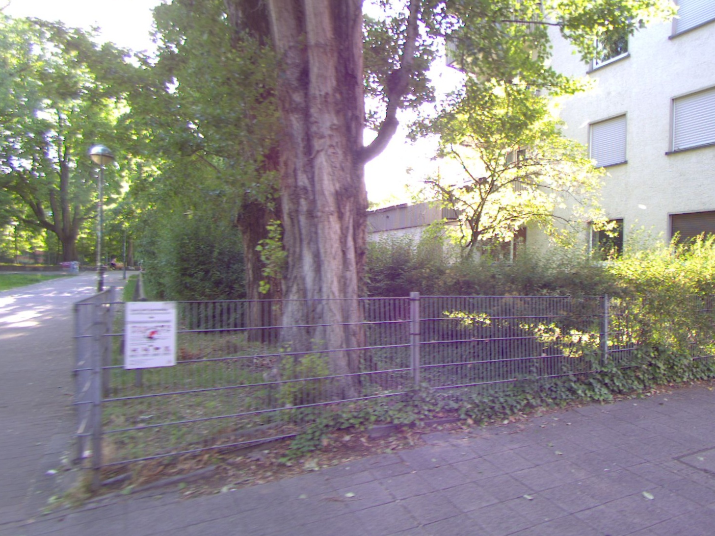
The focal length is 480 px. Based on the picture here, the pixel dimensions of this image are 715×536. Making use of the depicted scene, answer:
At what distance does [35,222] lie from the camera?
142 feet

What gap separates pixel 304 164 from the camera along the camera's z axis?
4.77 m

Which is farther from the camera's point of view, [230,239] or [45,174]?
[45,174]

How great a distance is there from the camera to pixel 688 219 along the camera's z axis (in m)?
10.9

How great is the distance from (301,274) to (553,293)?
8.92ft

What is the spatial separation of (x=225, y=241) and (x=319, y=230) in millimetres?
7727

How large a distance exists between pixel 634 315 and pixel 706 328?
5.51 feet

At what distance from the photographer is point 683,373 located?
18.9ft

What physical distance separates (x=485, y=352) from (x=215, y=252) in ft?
21.7

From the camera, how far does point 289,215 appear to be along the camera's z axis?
4.91 metres

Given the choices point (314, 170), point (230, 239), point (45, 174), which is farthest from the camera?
point (45, 174)

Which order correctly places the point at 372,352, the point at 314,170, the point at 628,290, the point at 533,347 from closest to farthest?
1. the point at 314,170
2. the point at 533,347
3. the point at 628,290
4. the point at 372,352

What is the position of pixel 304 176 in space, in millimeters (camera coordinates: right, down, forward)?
(-504, -848, 4767)

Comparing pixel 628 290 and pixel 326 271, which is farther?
pixel 628 290

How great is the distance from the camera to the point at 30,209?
5062 cm

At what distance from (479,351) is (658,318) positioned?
7.42 ft

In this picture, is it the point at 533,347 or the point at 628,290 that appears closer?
the point at 533,347

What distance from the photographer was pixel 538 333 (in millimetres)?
5425

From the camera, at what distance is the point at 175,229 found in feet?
35.8

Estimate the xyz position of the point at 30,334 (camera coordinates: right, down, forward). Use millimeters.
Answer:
(-5780, 1133, 9217)

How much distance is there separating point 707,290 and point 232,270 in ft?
28.1

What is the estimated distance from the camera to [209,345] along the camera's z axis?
7.35 m

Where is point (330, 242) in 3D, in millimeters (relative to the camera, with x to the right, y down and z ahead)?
(-258, -245, 4853)
